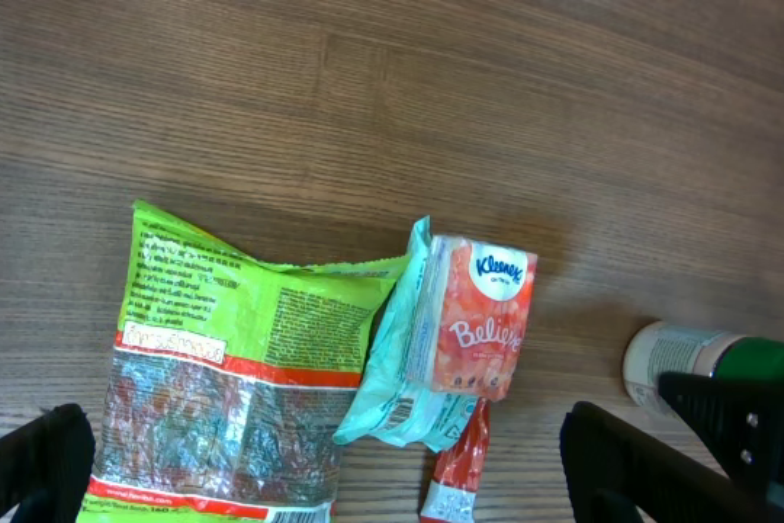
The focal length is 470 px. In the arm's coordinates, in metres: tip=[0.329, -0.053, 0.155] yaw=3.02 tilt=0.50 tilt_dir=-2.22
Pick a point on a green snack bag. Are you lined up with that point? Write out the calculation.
Green snack bag: at (238, 353)
Spot straight below the gripper: (251, 321)
Offset right in the image ≈ -0.006 m
Offset up in the image ≈ -0.016 m
Image right, in the arm's axes = (cos(yaw), sin(yaw)) = (cos(3.02), sin(3.02)) = (-0.993, 0.121)
Image up, in the arm's axes = (-sin(yaw), cos(yaw)) = (-0.121, -0.993)
Move = offset right × image right + offset up × image up = -0.006 × (-0.993, 0.121) + (-0.016) × (-0.121, -0.993) = (0.008, 0.015) m
Goal = tip + move = (0.329, -0.053) + (0.008, 0.015) = (0.337, -0.038) m
Length of the move = √(0.008² + 0.015²) = 0.017 m
Lined up (within 0.02 m)? 0.017 < 0.02, so yes
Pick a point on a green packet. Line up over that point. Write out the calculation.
Green packet: at (401, 413)
Spot straight below the gripper: (251, 321)
Offset right in the image ≈ 0.078 m
Offset up in the image ≈ -0.050 m
Image right, in the arm's axes = (cos(yaw), sin(yaw)) = (cos(3.02), sin(3.02)) = (-0.993, 0.121)
Image up, in the arm's axes = (-sin(yaw), cos(yaw)) = (-0.121, -0.993)
Move = offset right × image right + offset up × image up = 0.078 × (-0.993, 0.121) + (-0.050) × (-0.121, -0.993) = (-0.071, 0.059) m
Goal = tip + move = (0.329, -0.053) + (-0.071, 0.059) = (0.258, 0.006) m
Length of the move = √((-0.071)² + 0.059²) = 0.092 m
Lined up before the move (within 0.02 m)? 0.092 ≥ 0.02, so no
